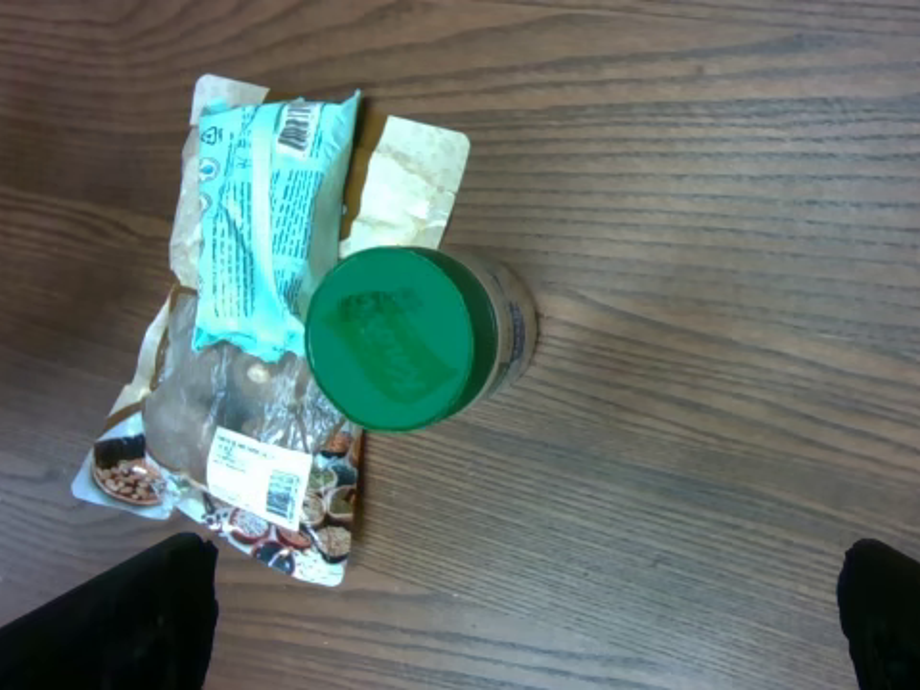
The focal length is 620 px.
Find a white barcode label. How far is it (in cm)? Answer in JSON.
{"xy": [250, 476], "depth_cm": 29.1}
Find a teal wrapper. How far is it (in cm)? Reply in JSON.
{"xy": [250, 192], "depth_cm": 27.7}
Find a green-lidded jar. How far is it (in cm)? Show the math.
Pixel: (405, 336)
Edges: (420, 248), (420, 426)
Apparent span = 426 − 248 = 178 px
True span ≈ 6.1 cm
Depth = focal length × true span / apparent span = 620 × 6.1 / 178 = 21.2 cm
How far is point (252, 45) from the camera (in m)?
0.316
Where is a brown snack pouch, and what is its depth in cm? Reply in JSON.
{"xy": [223, 414], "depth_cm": 29.2}
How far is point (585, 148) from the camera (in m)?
0.277
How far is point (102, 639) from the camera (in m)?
0.070
